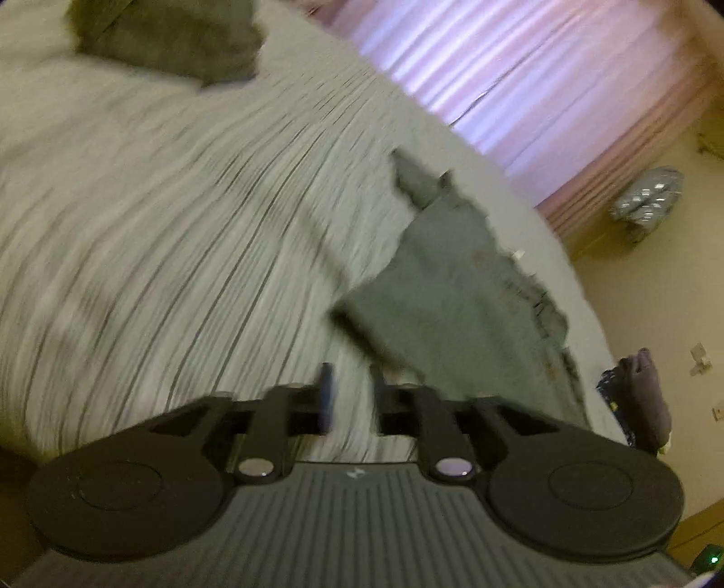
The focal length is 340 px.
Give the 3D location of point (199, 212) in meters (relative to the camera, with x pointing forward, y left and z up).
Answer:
(0.185, 0.095, 0.046)

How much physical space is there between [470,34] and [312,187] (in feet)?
5.891

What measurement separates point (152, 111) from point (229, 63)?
0.475 ft

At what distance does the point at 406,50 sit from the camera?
149.0 cm

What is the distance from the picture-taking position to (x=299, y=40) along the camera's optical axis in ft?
1.856

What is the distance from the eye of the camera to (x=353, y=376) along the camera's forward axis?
182 mm

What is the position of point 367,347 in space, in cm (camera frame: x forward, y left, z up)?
(19.4, -0.6, -3.4)

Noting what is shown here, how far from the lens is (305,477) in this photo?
0.060 m

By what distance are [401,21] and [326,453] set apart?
1.949 m

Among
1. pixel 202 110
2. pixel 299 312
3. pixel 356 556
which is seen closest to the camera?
pixel 356 556

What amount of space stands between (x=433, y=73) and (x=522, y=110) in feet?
1.828

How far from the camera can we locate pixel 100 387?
0.105 metres

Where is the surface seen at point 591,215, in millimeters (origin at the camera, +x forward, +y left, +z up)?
(1862, -1600, 503)

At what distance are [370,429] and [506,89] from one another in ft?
6.565

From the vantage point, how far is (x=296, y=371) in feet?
0.559

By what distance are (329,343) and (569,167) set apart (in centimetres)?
219.1

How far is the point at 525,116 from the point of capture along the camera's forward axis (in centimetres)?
160.8

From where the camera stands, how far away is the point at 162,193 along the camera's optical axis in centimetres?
17.3

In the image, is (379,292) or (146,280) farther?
(379,292)

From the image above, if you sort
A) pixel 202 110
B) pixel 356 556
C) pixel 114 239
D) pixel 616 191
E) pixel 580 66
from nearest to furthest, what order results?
pixel 356 556 → pixel 114 239 → pixel 202 110 → pixel 580 66 → pixel 616 191

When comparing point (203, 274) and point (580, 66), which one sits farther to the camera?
point (580, 66)

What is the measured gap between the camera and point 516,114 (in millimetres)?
1613

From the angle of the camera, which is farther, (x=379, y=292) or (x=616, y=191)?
(x=616, y=191)
